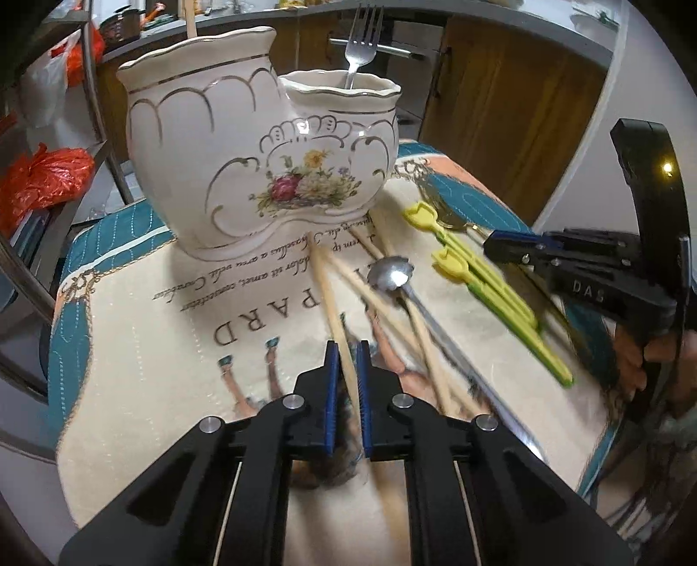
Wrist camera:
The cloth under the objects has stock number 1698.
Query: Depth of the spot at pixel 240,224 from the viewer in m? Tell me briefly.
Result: 0.137 m.
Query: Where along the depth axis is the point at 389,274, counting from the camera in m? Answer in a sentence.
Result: I'd say 0.152 m.
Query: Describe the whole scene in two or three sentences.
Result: A cream ceramic holder with a floral design stands on a printed cloth, with a fork upright in one compartment. Wooden sticks, a metal spoon and green and yellow utensils lie in front of it. Black gripper jaws reach in from the bottom, a hand holds another black device on the right, and wooden cabinets are behind.
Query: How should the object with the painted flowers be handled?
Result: Gently, without knocking it over
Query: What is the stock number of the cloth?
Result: The cloth's stock number is 1698.
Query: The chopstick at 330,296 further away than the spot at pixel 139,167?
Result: Yes.
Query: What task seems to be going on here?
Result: Sorting utensils into a holder
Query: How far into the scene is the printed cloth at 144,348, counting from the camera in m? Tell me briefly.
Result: Looks like 0.116 m.
